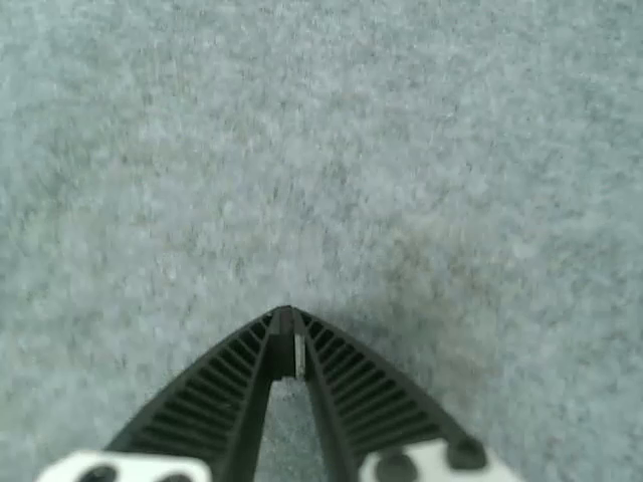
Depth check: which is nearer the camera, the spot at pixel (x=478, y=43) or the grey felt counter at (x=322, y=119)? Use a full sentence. When the spot at pixel (x=478, y=43) and the grey felt counter at (x=322, y=119) are compared by distance to the camera, the closer is the grey felt counter at (x=322, y=119).
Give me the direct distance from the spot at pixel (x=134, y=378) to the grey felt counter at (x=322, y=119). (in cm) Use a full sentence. The distance of the spot at pixel (x=134, y=378) from the grey felt counter at (x=322, y=119) is about 16.0 cm.
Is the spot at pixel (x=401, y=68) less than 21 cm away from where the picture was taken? No.
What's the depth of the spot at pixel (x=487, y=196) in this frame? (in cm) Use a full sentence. From the lens, the spot at pixel (x=487, y=196) is about 23.6 cm away.
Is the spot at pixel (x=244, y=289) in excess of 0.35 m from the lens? No.
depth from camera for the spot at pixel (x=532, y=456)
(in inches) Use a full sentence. The estimated depth of the spot at pixel (x=532, y=456) from the camera is 6.8 in.
